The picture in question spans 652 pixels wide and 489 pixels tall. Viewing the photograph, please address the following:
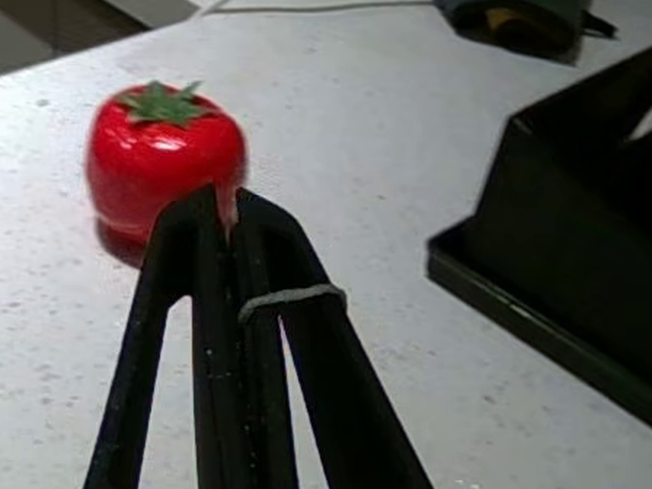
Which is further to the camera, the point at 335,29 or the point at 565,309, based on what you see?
the point at 335,29

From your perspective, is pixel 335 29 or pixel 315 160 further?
pixel 335 29

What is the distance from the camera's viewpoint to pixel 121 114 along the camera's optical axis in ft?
1.39

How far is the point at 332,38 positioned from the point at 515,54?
0.408ft

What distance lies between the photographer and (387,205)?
20.19 inches

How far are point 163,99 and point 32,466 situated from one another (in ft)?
0.59

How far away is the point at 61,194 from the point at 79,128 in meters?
0.06

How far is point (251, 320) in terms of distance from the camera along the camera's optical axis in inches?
4.00

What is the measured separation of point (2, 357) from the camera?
0.38 metres

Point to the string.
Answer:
[290, 296]

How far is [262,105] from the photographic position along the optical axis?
571 millimetres

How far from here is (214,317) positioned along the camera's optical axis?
0.10 metres

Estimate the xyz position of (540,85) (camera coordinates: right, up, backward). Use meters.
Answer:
(0.133, 0.102, -0.647)

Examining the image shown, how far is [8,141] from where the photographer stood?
1.626 feet

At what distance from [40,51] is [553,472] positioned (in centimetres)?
64.9

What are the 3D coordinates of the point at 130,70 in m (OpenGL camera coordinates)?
(-0.122, 0.108, -0.577)

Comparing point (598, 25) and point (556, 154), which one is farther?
point (598, 25)

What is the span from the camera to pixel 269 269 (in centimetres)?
11.0
